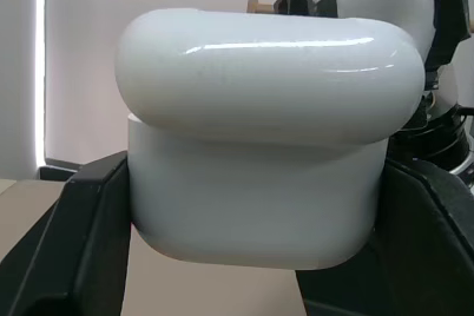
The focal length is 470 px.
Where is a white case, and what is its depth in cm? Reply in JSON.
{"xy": [265, 135], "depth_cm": 7.7}
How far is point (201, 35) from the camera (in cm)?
7.3
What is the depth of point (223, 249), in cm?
9.1
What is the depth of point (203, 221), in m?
0.089
